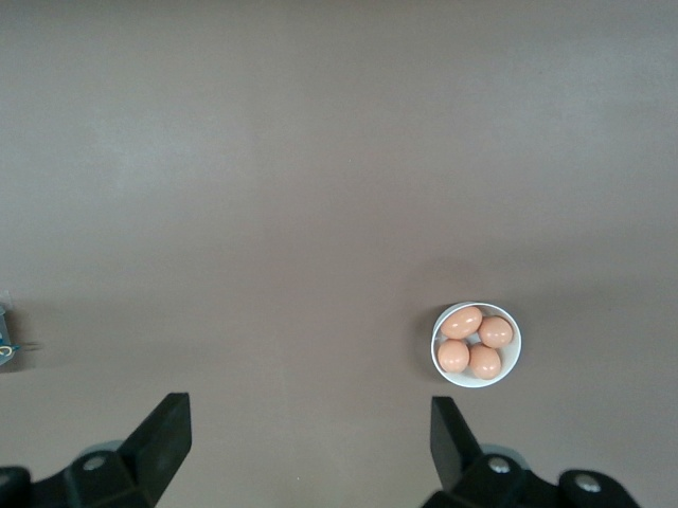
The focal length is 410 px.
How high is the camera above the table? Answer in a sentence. The camera is 560 millimetres above the table.
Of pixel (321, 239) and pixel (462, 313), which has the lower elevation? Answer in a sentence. The one that's lower is pixel (321, 239).
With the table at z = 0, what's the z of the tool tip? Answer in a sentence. The tool tip's height over the table is 409 millimetres.
